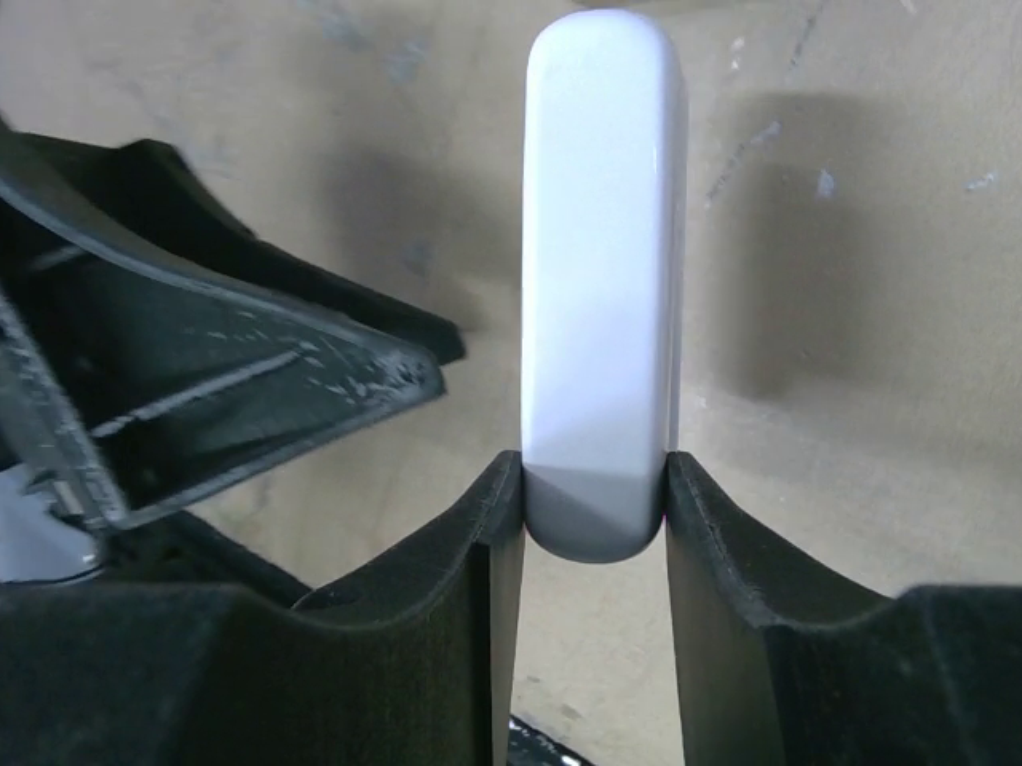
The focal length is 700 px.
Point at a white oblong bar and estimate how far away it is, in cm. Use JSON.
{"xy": [602, 83], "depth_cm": 12.2}
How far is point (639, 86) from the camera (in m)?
0.121
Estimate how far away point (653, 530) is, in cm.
13.5
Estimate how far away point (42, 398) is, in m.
0.152
